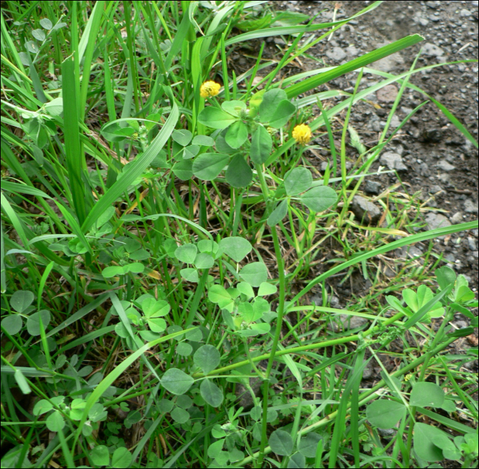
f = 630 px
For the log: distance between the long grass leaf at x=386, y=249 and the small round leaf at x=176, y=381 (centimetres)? 11.9
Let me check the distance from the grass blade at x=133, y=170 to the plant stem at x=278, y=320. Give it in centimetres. 9.3
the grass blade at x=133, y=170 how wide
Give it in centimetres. 0.6
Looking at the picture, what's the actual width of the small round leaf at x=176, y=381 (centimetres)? 1.1
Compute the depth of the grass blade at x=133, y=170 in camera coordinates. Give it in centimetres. 28.5
